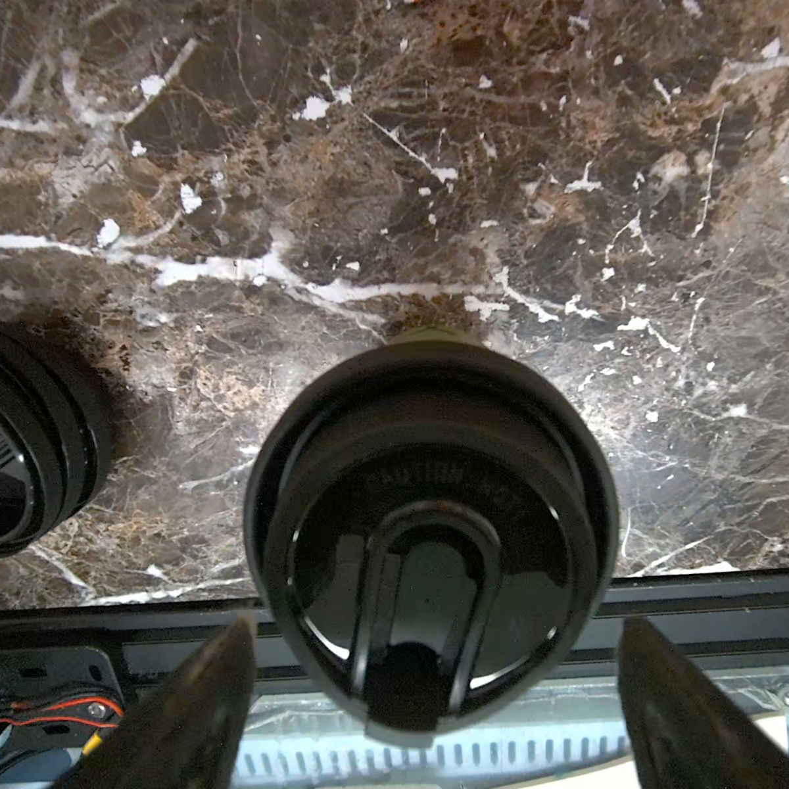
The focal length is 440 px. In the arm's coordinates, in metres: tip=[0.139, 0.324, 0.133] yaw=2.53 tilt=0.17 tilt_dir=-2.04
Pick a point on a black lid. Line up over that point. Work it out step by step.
Black lid: pixel (430, 507)
Going straight down, the gripper lands at: (437, 636)
Error right in the picture ≈ -0.002 m
Error up in the picture ≈ 0.030 m
Picture right, in the arm's axes = (cos(yaw), sin(yaw)) = (cos(2.53), sin(2.53)) = (-0.819, 0.574)
Picture up, in the arm's axes = (-sin(yaw), cos(yaw)) = (-0.574, -0.819)
Move = error right · picture right + error up · picture up = -0.002 · (-0.819, 0.574) + 0.030 · (-0.574, -0.819) = (-0.016, -0.026) m
New position = tip + move = (0.139, 0.324) + (-0.016, -0.026) = (0.123, 0.298) m
Length of the move = √((-0.016)² + (-0.026)²) = 0.031 m
Lined up before the move (within 0.02 m)? 0.031 ≥ 0.02, so no
